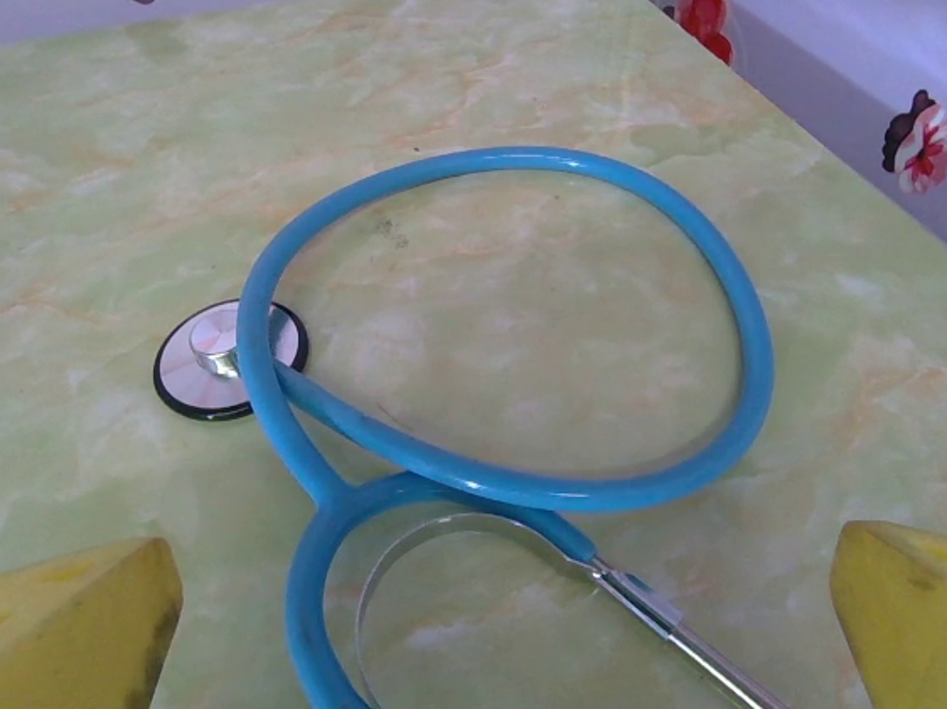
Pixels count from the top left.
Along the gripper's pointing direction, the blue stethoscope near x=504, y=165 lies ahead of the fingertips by 19.4 cm.
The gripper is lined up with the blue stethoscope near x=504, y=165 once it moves 0.3 cm right and 1.3 cm up.
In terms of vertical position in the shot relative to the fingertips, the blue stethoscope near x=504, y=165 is further up.
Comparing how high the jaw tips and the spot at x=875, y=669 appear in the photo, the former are higher.
